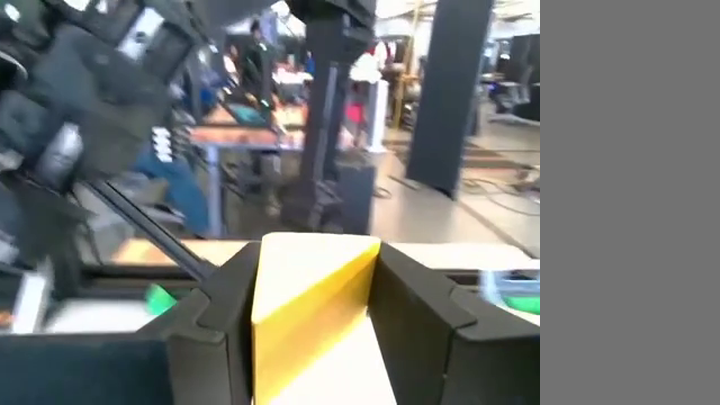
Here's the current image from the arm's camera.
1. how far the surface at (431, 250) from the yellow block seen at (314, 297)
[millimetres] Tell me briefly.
Best guess: 672 millimetres.
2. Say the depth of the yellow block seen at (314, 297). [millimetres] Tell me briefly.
Maybe 84 millimetres.
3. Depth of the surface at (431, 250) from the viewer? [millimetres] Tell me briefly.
Depth: 683 millimetres.
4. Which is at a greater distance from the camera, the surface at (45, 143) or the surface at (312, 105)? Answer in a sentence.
The surface at (312, 105) is more distant.
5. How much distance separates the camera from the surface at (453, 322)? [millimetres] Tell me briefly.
Looks like 61 millimetres.
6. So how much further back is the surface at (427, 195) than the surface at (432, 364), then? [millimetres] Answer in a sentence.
It's 3497 millimetres farther away.
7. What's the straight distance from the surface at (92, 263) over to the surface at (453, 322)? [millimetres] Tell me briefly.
641 millimetres or so.
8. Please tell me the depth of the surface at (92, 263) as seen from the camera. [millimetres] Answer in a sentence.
The depth is 608 millimetres.
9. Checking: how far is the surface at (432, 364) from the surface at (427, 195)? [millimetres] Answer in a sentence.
It's about 3815 millimetres.
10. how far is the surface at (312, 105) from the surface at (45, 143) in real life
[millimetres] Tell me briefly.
Straight line: 312 millimetres.
